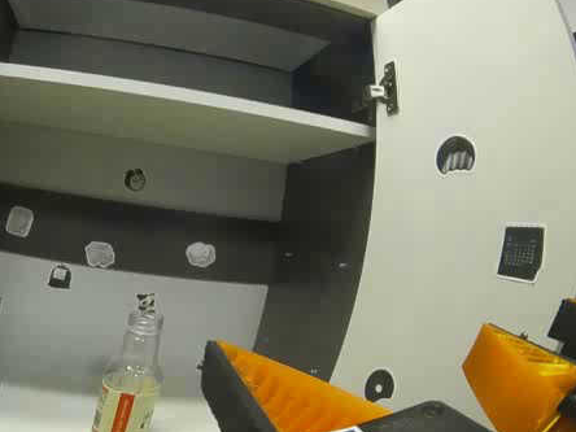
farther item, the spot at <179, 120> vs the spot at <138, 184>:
The spot at <138, 184>.
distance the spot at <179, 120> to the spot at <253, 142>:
0.121 m.
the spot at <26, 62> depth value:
0.495 m.
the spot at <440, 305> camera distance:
0.338 m.
